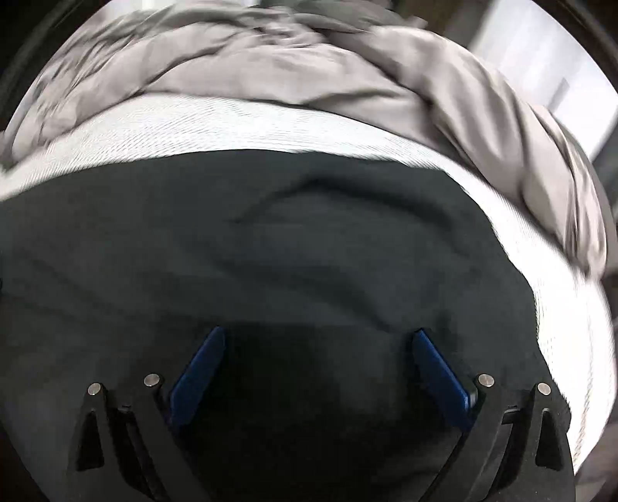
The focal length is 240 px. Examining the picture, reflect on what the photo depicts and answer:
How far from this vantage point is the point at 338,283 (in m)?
0.117

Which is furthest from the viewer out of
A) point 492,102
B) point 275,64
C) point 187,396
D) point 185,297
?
point 275,64

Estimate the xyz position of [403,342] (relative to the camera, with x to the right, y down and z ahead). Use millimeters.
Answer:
(42, 37, 107)

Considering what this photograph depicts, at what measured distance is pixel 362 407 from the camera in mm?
90

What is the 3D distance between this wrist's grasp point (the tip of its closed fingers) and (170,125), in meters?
0.333

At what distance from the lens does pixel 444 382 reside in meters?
0.071

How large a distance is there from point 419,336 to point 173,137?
33.1 centimetres

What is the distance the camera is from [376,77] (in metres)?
0.297

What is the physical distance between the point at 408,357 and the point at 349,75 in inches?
15.56

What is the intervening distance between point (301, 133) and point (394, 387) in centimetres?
29.5

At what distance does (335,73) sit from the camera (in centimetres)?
29.2

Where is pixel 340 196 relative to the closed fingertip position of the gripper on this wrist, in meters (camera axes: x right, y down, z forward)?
(0.013, -0.079, 0.014)

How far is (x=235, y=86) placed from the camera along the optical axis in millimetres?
305

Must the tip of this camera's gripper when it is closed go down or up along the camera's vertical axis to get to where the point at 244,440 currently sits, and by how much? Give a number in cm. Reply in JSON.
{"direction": "down", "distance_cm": 3.6}

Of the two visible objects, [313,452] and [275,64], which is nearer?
[313,452]

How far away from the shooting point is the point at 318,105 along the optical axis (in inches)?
12.92

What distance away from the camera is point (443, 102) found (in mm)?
267

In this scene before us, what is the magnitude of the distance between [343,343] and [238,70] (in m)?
0.438

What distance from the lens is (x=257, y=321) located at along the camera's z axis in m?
0.105

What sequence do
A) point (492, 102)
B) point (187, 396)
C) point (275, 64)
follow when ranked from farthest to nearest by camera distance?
1. point (275, 64)
2. point (492, 102)
3. point (187, 396)

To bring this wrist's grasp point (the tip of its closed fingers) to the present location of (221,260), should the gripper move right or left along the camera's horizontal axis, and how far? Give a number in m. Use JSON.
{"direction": "left", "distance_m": 0.049}

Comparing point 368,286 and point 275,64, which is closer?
point 368,286

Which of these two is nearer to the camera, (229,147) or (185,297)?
(185,297)

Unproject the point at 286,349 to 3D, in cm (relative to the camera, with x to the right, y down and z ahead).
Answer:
(-1.3, 3.7, 10.0)

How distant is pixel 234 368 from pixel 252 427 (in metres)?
0.027

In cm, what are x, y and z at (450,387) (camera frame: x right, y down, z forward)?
(4.7, 4.3, 6.7)

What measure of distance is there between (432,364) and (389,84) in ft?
1.346
